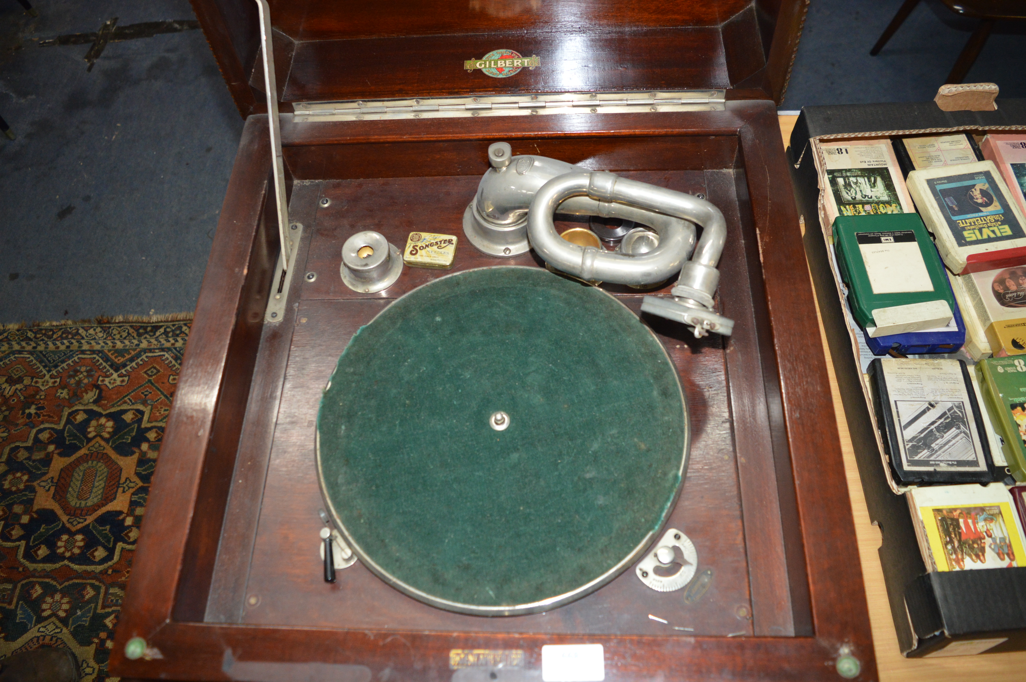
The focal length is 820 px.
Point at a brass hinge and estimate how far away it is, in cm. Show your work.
Pixel: (514, 106)
Endpoints: (295, 112), (723, 100)
Apparent size = √((723 - 295)² + (112 - 100)²) = 428 px
Physical size ≈ 39.3 cm
Depth = focal length × physical size / apparent size = 820 × 39.3 / 428 = 75.3 cm
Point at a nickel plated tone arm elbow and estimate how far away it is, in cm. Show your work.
Pixel: (605, 200)
Endpoints: (480, 183), (718, 274)
Apparent size = √((718 - 480)² + (274 - 183)²) = 255 px
Physical size ≈ 20.0 cm
Depth = focal length × physical size / apparent size = 820 × 20.0 / 255 = 64.3 cm
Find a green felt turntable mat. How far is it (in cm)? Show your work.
Pixel: (511, 476)
Endpoints: (320, 476), (683, 405)
Apparent size = √((683 - 320)² + (476 - 405)²) = 370 px
Physical size ≈ 28.5 cm
Depth = focal length × physical size / apparent size = 820 × 28.5 / 370 = 63.2 cm
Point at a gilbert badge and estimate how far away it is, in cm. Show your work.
Pixel: (502, 62)
Endpoints: (463, 65), (541, 60)
Apparent size = √((541 - 463)² + (65 - 60)²) = 78 px
Physical size ≈ 7.5 cm
Depth = focal length × physical size / apparent size = 820 × 7.5 / 78 = 78.8 cm
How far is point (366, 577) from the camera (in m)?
0.614
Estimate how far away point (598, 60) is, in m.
0.785
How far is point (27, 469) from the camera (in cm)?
109.3
